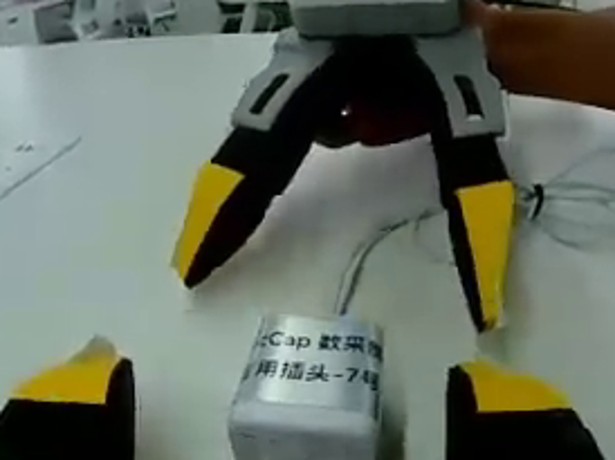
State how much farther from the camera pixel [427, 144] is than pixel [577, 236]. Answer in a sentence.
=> Pixel [427, 144] is farther from the camera than pixel [577, 236] by 4.1 inches.
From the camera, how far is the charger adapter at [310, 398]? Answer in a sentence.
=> Relative to the camera, the charger adapter at [310, 398] sits at a depth of 4.2 inches.
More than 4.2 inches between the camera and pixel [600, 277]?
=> Yes
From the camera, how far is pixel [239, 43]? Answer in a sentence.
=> Measured from the camera, pixel [239, 43] is 25.7 inches away.
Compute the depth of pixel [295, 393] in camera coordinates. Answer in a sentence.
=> Pixel [295, 393] lies at roughly 4.2 inches from the camera.
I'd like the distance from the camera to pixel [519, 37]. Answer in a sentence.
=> Seen from the camera, pixel [519, 37] lies at a depth of 11.1 inches.
